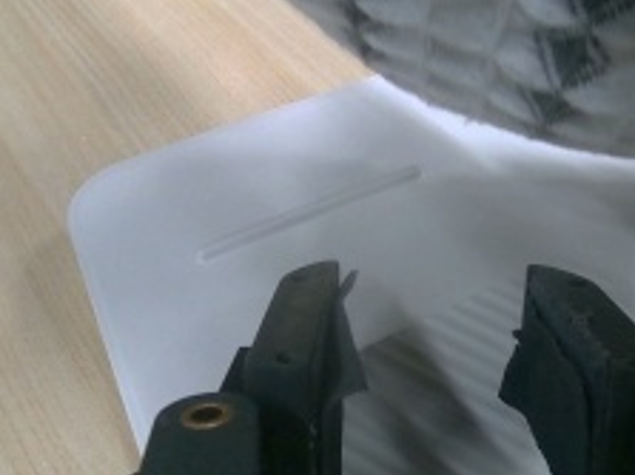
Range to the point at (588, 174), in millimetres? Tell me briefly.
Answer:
Along the camera's viewing axis, the point at (588, 174) is 141 millimetres out.
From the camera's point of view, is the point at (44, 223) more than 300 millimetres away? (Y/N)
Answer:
N
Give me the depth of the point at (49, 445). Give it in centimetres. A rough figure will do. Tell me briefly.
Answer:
The point at (49, 445) lies at roughly 13 centimetres from the camera.
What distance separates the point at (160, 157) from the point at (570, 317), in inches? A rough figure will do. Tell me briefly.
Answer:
distance from the point at (160, 157) to the point at (570, 317) is roughly 4 inches
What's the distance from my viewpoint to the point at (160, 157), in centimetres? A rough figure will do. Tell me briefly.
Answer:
The point at (160, 157) appears at a camera distance of 16 centimetres.
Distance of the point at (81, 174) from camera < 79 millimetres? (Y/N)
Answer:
N
